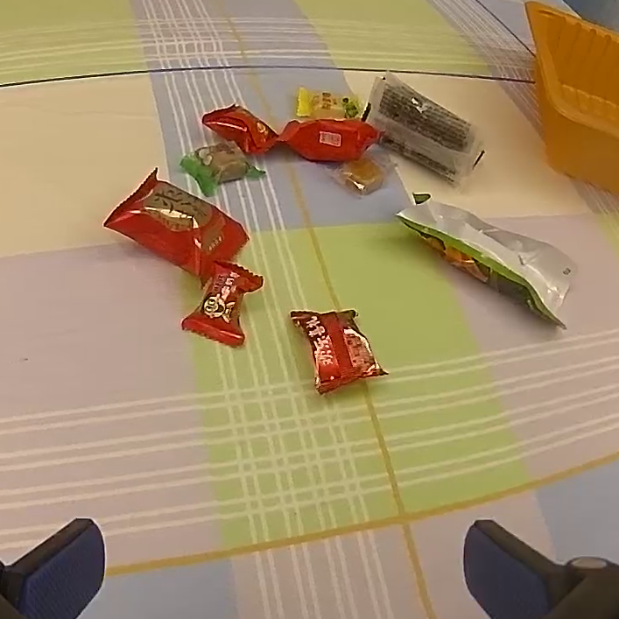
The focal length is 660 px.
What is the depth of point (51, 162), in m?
0.372
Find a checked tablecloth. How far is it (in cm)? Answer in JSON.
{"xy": [39, 385], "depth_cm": 28.9}
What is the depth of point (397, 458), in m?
0.298
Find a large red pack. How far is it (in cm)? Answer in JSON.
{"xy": [174, 222], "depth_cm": 32.0}
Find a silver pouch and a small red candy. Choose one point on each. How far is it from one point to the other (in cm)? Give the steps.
Silver pouch: pixel (494, 252), depth: about 35.2 cm
Small red candy: pixel (221, 304), depth: about 31.2 cm
Difference in the image plane: about 15.2 cm
Depth difference = 35.2 - 31.2 = 4.0 cm
Straight-line distance = sqrt(difference in the image plane^2 + depth difference^2) = sqrt(15.2^2 + 4.0^2) = 15.7 cm
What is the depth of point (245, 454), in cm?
28.7
